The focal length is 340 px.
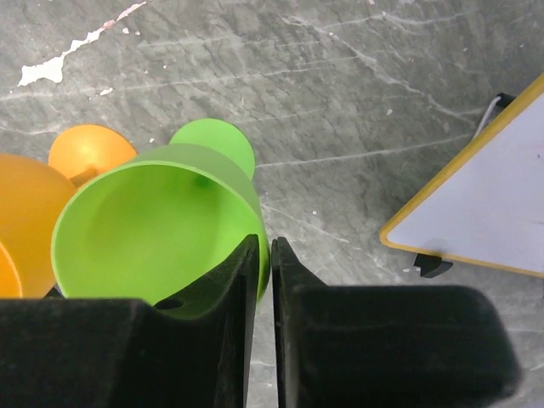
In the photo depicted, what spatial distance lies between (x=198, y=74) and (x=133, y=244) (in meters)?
0.149

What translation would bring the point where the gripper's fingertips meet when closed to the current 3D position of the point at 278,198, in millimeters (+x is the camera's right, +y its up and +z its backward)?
(3, 20, -149)

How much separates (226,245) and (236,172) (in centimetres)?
5.7

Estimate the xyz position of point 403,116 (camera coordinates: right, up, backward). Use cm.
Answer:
(10.5, 7.2, -28.1)

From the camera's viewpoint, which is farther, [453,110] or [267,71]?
[453,110]

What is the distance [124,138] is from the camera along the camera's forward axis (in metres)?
0.269

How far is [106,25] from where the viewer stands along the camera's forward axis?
0.241 m

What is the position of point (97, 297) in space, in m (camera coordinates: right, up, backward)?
(-0.018, -0.010, -0.034)

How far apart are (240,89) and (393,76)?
124 mm

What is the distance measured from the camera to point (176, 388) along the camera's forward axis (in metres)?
0.029

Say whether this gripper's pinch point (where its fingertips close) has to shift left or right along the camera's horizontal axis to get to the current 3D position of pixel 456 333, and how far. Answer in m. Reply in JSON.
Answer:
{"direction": "right", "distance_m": 0.020}

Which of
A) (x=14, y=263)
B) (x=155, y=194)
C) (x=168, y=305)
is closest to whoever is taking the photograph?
(x=168, y=305)

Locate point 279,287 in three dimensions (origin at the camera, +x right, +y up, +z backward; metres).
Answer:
(0.000, -0.022, -0.086)

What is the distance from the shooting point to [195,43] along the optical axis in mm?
249

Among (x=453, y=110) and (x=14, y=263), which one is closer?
(x=14, y=263)

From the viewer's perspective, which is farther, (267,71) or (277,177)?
(277,177)

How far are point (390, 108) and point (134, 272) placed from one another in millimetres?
229

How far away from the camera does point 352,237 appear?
1.046ft

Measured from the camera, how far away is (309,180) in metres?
0.295

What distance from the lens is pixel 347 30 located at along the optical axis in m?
0.254

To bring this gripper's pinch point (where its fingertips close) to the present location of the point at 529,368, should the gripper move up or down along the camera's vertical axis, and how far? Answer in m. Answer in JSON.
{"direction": "down", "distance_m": 0.187}

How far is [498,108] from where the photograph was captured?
28.1 cm

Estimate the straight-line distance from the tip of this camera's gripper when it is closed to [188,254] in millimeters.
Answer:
64

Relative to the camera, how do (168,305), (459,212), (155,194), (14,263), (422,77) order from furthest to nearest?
(422,77) > (459,212) > (155,194) > (14,263) > (168,305)

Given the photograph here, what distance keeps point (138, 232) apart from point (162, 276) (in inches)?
1.03

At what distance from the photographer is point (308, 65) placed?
0.855 feet

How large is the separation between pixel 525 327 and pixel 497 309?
4.9 centimetres
